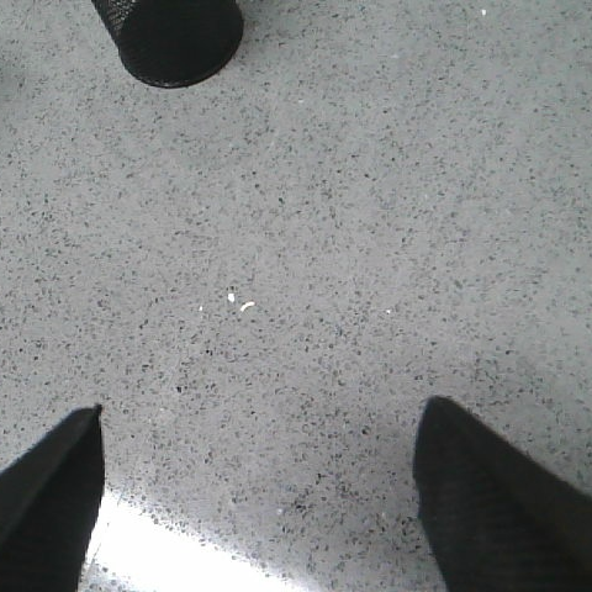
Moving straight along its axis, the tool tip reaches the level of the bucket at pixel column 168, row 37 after 296 mm.
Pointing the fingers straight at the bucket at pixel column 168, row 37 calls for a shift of 54 mm left and 81 mm up.
